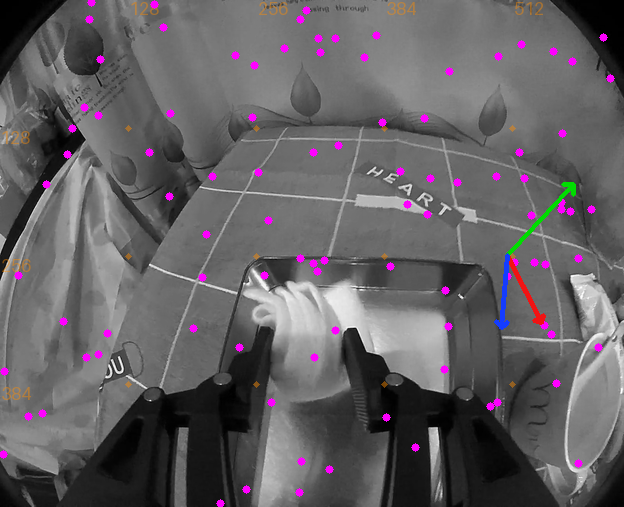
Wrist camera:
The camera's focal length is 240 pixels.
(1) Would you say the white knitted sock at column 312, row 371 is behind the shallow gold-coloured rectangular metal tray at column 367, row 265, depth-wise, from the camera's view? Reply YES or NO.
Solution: NO.
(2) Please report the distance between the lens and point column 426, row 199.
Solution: Approximately 22.9 cm.
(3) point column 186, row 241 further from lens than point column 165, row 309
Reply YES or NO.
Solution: YES.
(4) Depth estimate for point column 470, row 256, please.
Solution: Approximately 18.8 cm.
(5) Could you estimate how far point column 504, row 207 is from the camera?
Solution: Approximately 20.4 cm.
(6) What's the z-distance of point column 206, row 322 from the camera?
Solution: Approximately 20.4 cm.
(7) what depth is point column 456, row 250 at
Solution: Approximately 19.4 cm.
